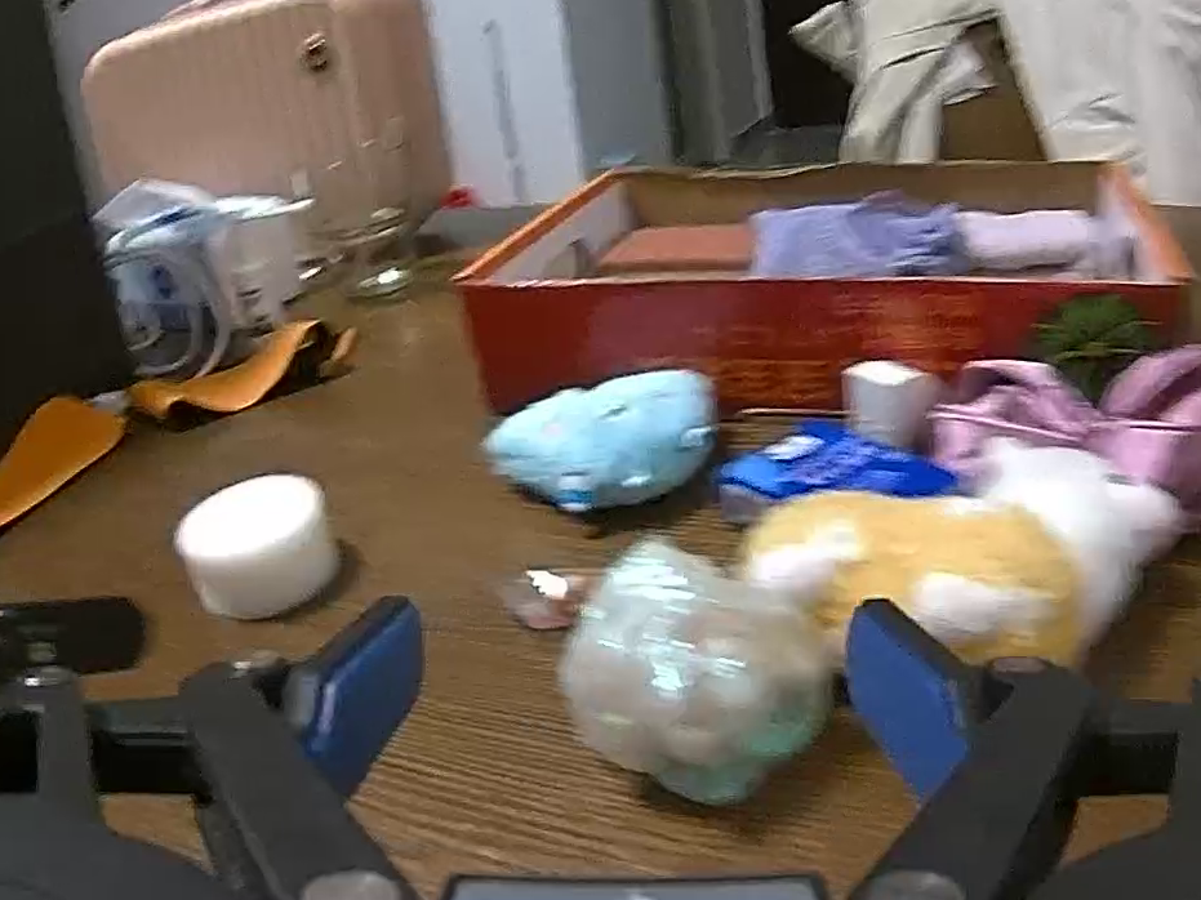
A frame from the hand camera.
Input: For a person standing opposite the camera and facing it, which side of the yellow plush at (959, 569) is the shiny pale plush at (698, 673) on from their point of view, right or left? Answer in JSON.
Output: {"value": "right"}
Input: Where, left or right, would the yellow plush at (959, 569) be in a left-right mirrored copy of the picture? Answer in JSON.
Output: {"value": "left"}
